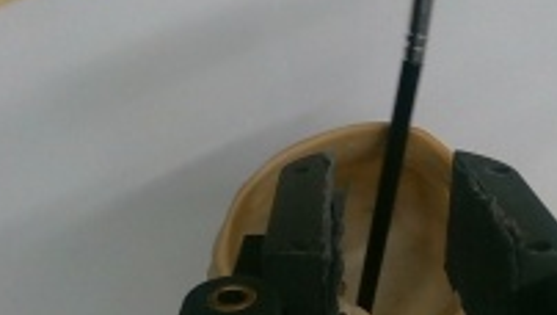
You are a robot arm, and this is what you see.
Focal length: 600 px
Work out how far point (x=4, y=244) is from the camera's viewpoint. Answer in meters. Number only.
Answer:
0.236
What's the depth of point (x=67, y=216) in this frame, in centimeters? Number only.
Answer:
24.0
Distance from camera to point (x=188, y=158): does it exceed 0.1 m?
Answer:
yes
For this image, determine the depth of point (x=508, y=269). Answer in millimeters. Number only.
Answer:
76
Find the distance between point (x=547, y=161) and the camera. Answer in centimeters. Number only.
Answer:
25.0
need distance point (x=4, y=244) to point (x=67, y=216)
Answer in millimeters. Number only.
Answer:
24
